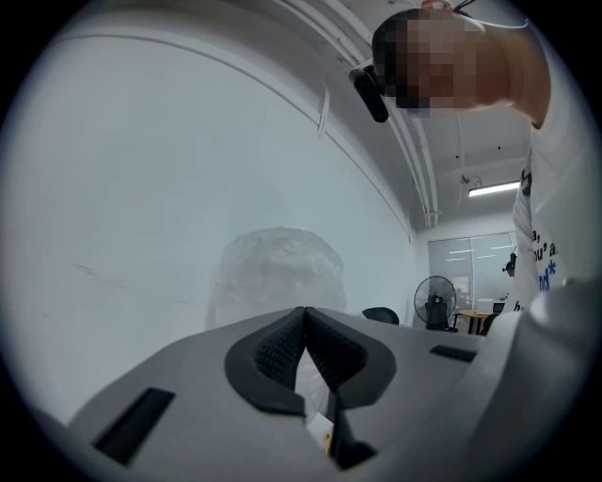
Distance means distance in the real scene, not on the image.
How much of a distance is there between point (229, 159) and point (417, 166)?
2108mm

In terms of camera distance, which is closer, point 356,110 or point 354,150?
point 354,150

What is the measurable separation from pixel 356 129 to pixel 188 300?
176.6cm

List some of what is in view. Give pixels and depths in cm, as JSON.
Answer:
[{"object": "bottle", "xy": [277, 274], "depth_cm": 20.2}]

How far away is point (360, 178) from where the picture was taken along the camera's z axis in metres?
1.02

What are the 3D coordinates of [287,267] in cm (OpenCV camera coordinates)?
(-2.2, 4.5, 20.8)

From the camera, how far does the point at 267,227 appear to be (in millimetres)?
454

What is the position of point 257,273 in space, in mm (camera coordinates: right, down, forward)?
(-66, 53, 199)

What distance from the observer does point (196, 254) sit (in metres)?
0.31

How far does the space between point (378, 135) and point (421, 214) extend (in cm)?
295.9

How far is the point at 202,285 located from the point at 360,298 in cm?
84.7

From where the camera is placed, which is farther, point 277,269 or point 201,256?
point 201,256

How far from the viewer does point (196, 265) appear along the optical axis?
30.7cm

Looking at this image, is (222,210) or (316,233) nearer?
(222,210)

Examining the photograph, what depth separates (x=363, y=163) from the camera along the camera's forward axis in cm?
108.7

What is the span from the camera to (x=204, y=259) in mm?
324

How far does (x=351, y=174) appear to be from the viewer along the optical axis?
0.91 m

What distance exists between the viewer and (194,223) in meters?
0.32
